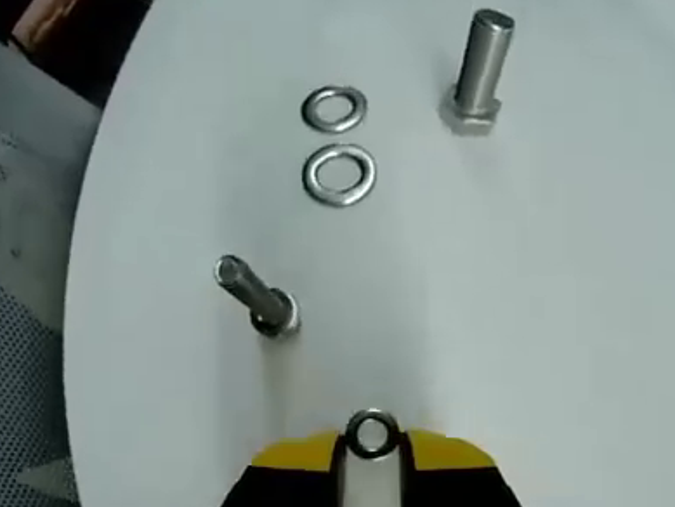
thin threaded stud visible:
yes
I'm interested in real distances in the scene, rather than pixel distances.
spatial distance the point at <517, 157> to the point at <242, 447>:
7.6 in
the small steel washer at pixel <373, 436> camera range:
5.1 in
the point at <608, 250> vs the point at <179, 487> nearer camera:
the point at <179, 487>
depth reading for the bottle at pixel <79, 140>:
not visible
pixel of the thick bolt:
<481, 66>
